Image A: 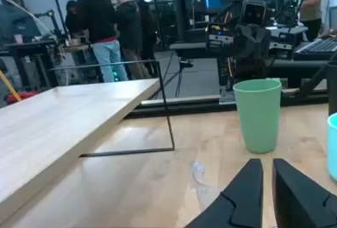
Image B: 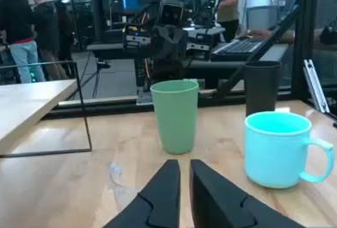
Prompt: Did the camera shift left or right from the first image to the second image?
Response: Right.

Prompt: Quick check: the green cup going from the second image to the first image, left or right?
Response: Right.

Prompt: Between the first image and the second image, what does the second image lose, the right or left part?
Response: Left.

